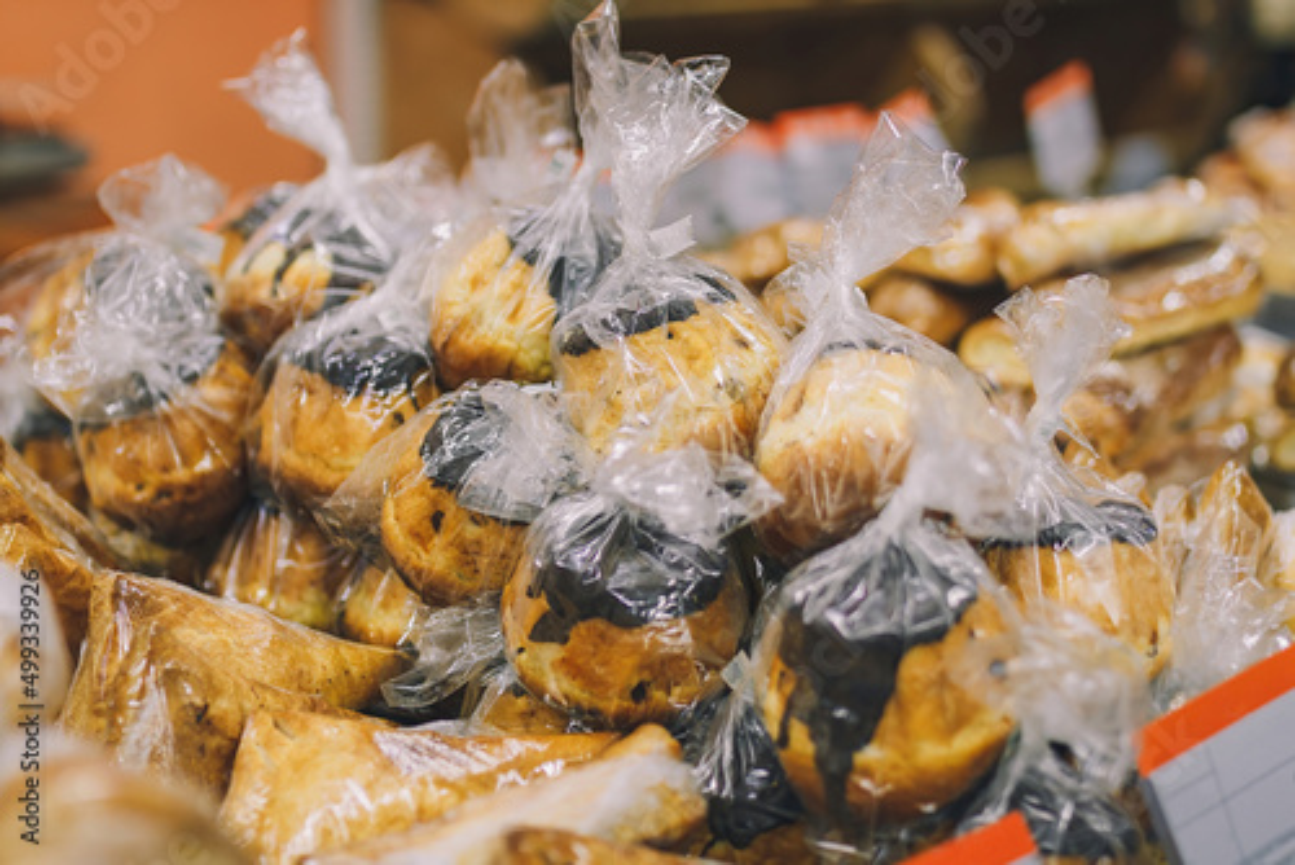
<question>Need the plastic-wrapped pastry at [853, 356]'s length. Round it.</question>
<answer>15 cm</answer>
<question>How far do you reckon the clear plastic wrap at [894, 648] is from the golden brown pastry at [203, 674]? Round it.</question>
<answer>24 cm</answer>
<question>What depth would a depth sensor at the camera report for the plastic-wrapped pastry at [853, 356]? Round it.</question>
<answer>61 cm</answer>
